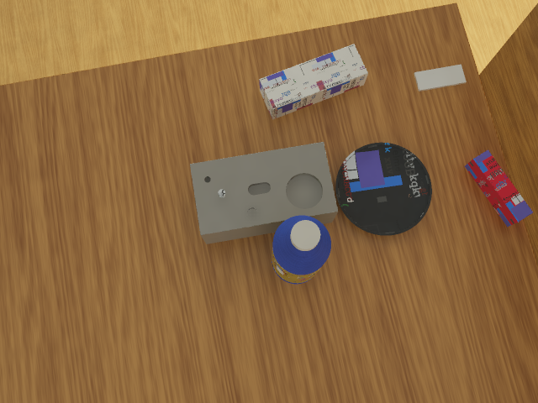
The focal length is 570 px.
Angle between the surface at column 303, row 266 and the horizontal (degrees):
64
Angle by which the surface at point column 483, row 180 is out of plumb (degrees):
1
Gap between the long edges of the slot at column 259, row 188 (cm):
1.5
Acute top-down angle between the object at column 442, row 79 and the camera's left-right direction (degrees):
11
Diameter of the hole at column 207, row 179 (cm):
0.8
